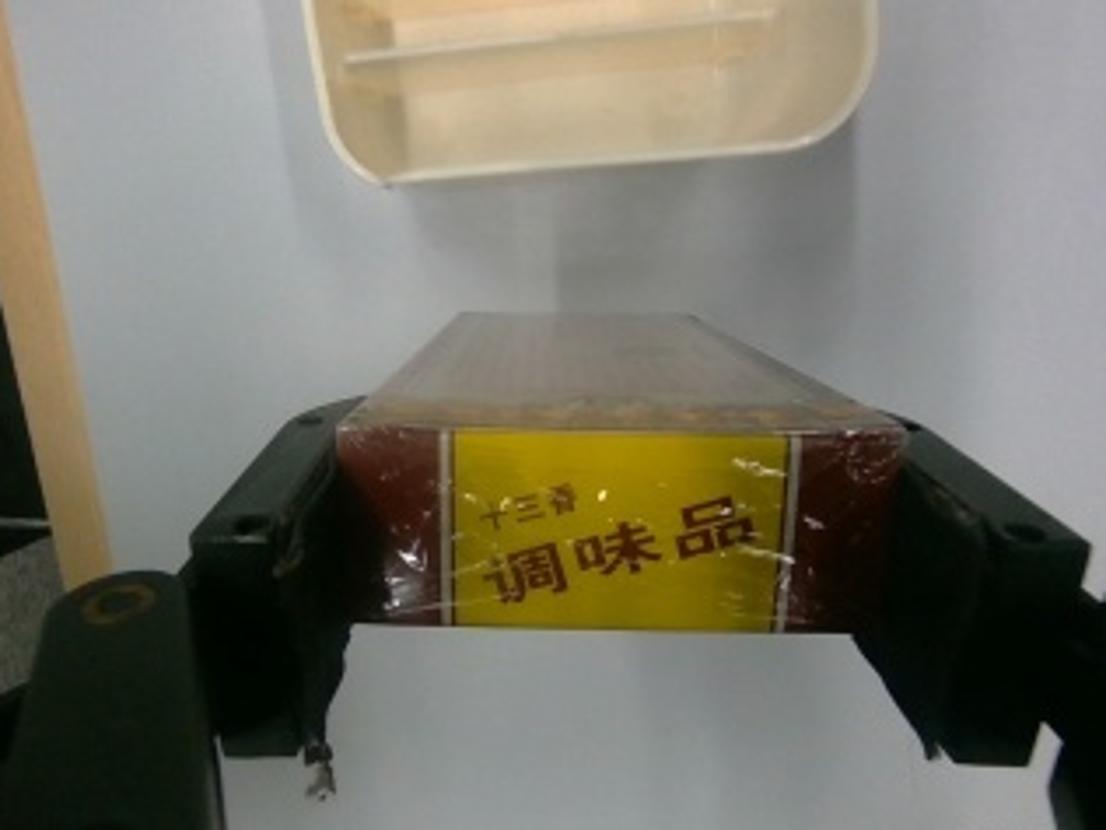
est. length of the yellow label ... 1.2 in
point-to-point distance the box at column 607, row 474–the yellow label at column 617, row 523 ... 0.2 in
